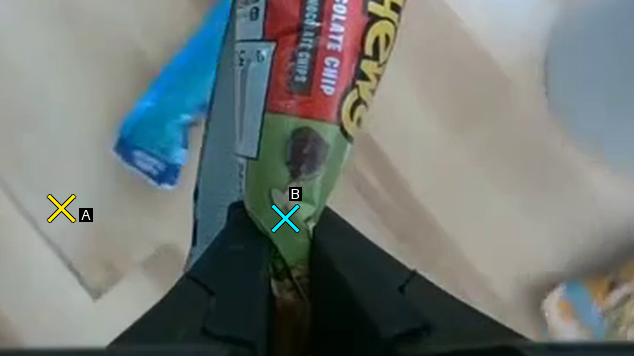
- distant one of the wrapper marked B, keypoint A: Keypoint A.
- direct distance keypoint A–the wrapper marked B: 7.3 inches.
